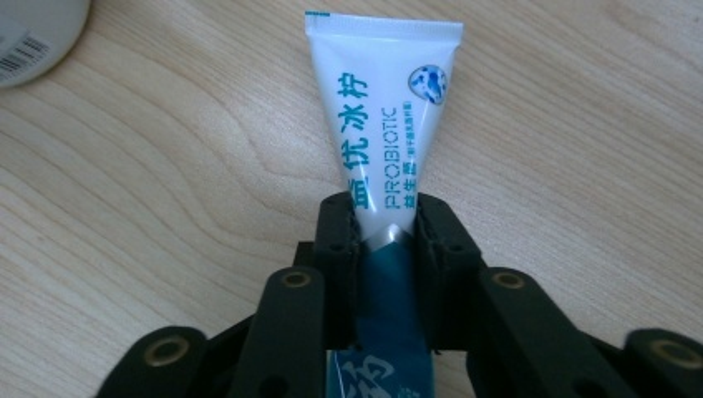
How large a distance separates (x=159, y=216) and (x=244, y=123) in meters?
0.04

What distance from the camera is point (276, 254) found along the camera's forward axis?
120 mm

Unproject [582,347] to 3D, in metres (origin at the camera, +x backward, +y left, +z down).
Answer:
(-0.052, -0.034, 0.022)

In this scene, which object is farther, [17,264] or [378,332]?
[17,264]

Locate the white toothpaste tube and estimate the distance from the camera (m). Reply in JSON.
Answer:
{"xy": [385, 106], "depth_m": 0.085}

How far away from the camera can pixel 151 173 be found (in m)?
0.12

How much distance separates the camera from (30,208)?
0.401 feet

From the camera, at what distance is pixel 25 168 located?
0.12 m

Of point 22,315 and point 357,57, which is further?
point 22,315

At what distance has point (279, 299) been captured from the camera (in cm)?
6.4

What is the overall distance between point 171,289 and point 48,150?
0.214 ft

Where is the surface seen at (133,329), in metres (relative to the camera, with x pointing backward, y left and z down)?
(-0.118, 0.072, 0.043)

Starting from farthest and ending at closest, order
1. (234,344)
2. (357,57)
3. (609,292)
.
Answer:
1. (609,292)
2. (357,57)
3. (234,344)

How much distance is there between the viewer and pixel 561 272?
11.6 cm

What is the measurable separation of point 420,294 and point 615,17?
117mm

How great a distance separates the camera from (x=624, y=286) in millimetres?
115

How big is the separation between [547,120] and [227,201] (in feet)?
0.36

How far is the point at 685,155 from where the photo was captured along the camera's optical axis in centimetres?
11.7
